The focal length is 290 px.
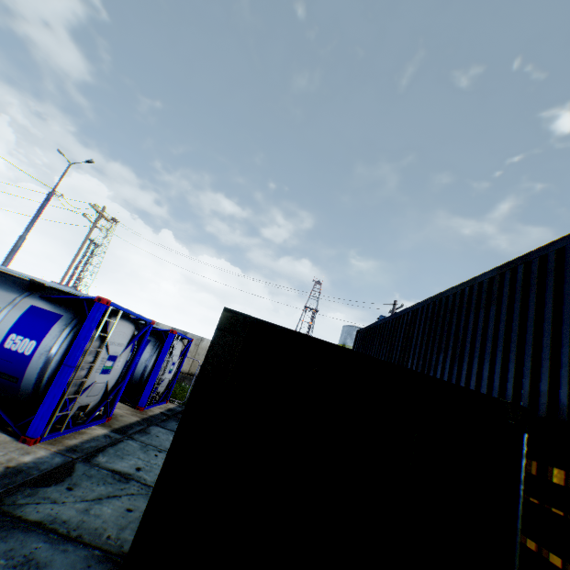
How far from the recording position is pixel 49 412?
18.7 ft

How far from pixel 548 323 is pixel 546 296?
1.53 ft

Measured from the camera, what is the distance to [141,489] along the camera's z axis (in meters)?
5.27

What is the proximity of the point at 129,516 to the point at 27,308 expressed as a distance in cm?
483

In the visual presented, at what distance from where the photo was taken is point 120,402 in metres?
10.6

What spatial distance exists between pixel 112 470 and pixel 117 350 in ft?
9.31

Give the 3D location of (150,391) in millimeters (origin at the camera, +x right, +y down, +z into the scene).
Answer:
(-4940, 3903, 10637)

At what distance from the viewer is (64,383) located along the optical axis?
19.2 ft

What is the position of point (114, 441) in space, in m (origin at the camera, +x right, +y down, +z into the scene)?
(-4.09, 3.76, 6.95)

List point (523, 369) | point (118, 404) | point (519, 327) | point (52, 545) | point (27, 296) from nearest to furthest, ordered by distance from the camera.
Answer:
point (52, 545) → point (523, 369) → point (519, 327) → point (27, 296) → point (118, 404)

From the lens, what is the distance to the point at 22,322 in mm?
6171

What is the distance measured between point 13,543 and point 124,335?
16.2 ft

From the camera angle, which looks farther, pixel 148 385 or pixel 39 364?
pixel 148 385

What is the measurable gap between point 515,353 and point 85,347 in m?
8.31

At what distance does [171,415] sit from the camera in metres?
11.2

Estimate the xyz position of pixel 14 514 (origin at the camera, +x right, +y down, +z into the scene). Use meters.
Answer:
(-3.44, 2.92, 3.67)

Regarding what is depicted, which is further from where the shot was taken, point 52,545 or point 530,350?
point 530,350

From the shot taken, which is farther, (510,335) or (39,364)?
(39,364)

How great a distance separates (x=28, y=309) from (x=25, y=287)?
77 centimetres

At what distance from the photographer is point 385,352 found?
1028 centimetres

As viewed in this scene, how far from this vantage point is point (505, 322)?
17.2 feet

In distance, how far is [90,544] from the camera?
3.60 m

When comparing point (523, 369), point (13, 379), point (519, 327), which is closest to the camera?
point (523, 369)
